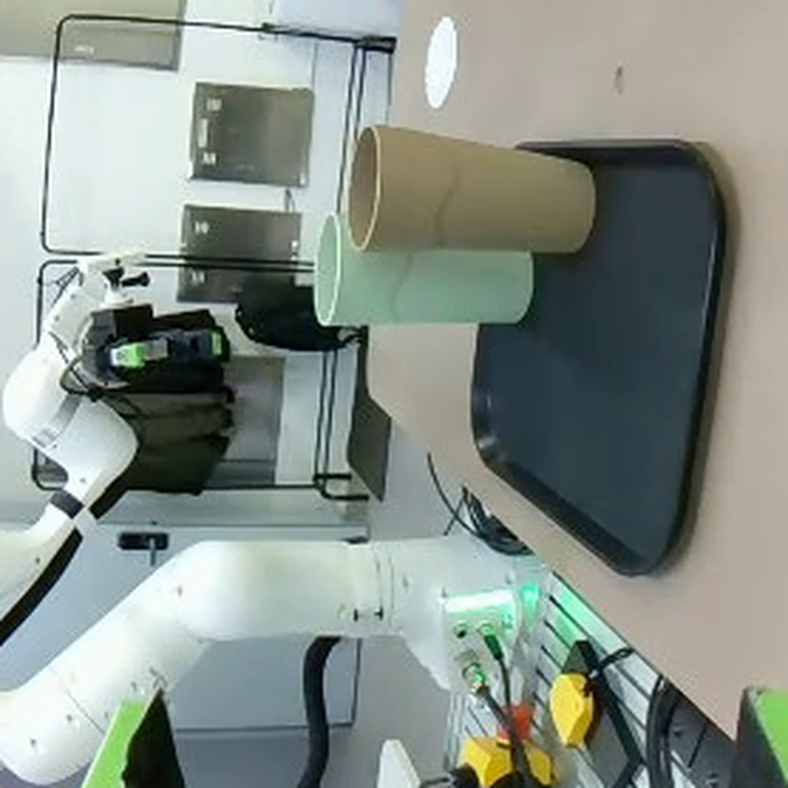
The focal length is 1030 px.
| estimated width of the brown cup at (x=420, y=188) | 0.070 m |
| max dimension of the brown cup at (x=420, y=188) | 0.169 m |
